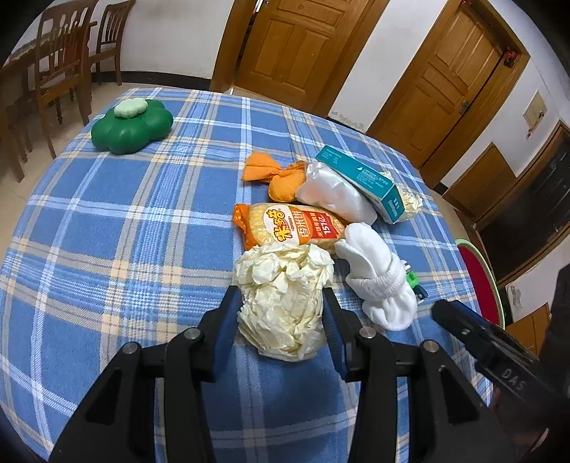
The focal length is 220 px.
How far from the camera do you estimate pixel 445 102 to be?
132.9 centimetres

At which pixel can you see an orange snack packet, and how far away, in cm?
(289,228), 15.0 cm

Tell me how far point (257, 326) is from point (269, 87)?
2058 millimetres

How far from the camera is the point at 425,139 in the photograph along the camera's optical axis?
1.711 m

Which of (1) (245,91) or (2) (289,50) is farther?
(1) (245,91)

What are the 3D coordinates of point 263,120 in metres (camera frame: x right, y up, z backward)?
(-0.026, 0.160, -0.275)

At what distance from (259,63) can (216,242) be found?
2029 mm

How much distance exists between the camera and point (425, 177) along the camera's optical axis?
6.292ft

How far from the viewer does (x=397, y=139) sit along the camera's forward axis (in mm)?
1784

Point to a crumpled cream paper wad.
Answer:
(283, 303)

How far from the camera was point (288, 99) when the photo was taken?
168.4 cm

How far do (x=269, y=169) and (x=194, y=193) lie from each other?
0.228ft

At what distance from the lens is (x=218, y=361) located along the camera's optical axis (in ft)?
0.220

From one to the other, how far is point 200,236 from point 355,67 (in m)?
1.700

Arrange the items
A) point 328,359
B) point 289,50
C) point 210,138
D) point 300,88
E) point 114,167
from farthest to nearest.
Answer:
point 300,88 → point 289,50 → point 210,138 → point 114,167 → point 328,359

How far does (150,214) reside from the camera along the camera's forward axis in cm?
14.4

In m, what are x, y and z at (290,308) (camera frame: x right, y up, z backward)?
(0.004, -0.035, -0.102)

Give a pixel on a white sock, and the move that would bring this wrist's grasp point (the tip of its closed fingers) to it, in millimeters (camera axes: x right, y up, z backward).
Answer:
[378, 274], offset (63, 9, -2)

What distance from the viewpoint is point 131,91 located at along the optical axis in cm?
24.0

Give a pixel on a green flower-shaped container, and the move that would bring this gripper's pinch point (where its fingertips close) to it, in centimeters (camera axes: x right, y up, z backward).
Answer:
(132, 126), offset (-14.6, 14.1, -2.6)

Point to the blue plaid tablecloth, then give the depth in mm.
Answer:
[125, 232], 129 mm

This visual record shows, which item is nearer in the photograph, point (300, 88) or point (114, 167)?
point (114, 167)
